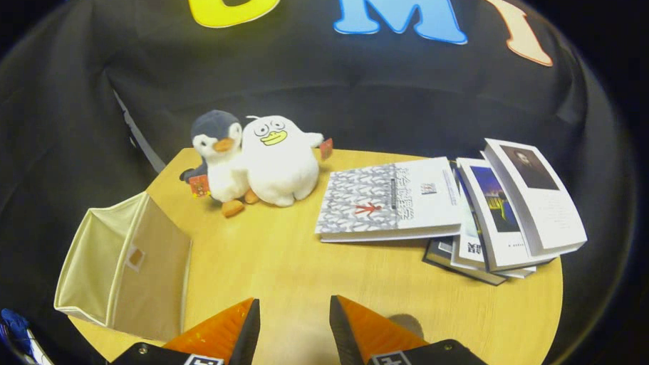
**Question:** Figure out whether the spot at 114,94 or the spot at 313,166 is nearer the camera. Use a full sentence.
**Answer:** Out of the spot at 313,166 and the spot at 114,94, closest to the camera is the spot at 313,166.

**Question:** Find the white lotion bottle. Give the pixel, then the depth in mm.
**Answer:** There isn't a white lotion bottle in this view.

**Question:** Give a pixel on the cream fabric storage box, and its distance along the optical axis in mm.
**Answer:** 126,267, 214 mm

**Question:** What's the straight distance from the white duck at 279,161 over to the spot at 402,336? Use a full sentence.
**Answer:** The estimated distance from the spot at 402,336 to the white duck at 279,161 is 381 mm.

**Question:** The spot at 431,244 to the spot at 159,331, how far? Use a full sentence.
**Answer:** The segment joining the spot at 431,244 and the spot at 159,331 has a length of 474 mm.

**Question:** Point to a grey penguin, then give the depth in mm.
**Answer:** 219,157, 416 mm

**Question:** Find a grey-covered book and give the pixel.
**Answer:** 390,200

